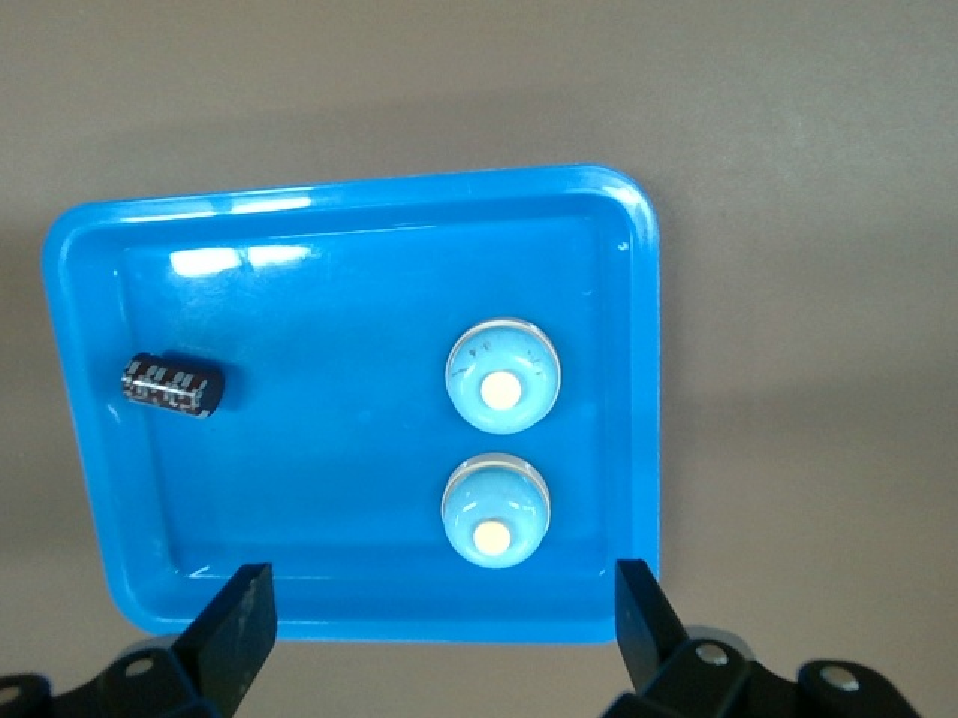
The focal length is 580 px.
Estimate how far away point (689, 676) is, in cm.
9.8
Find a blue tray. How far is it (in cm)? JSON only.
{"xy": [359, 240], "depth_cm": 32.6}
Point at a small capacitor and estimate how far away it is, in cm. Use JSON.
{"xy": [172, 386], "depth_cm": 32.4}
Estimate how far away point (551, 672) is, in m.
0.372
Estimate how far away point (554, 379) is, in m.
0.304
